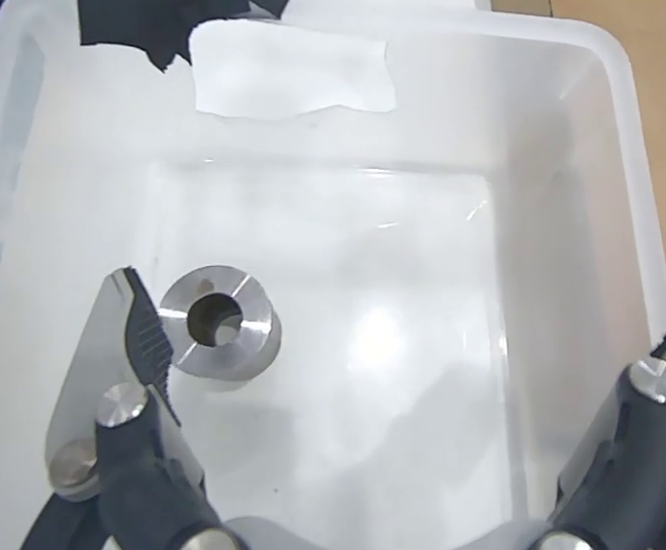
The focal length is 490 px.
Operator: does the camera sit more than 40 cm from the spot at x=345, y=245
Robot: No
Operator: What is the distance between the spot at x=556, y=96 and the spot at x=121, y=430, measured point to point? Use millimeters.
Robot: About 175 mm apart.
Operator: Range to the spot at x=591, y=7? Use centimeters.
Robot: Around 26.8 cm.
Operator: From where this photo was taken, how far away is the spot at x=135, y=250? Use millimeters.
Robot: Around 230 mm.
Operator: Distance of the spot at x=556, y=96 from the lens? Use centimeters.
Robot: Roughly 17.3 cm from the viewpoint.
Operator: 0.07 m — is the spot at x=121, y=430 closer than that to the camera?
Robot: No
